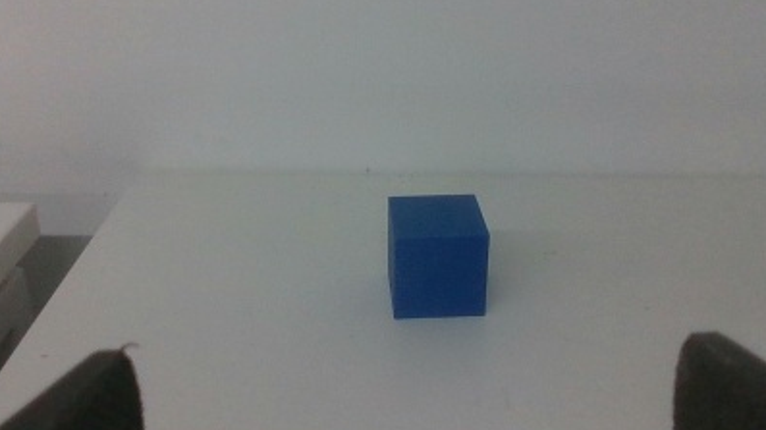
The forward offset of the blue cube from the gripper's fingertips along the gripper's axis is 30.0 centimeters.
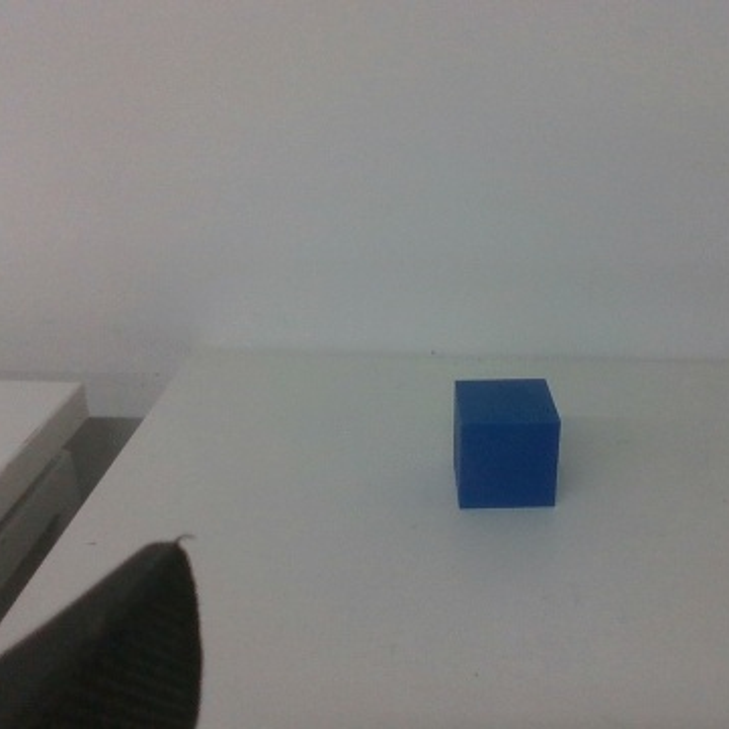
The forward offset of the blue cube from the gripper's fingertips along the gripper's axis is 30.0 centimeters.
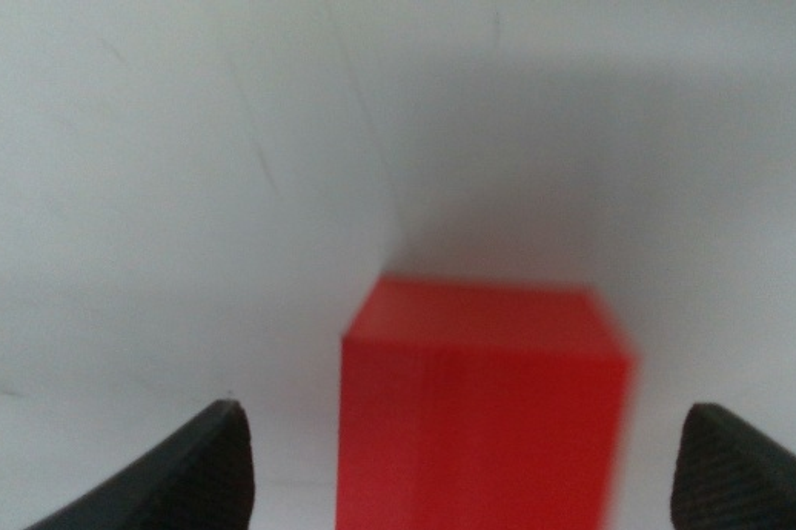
The forward offset of the red cube near (478, 414) from the gripper's fingertips along the gripper's axis is 1.5 centimeters.
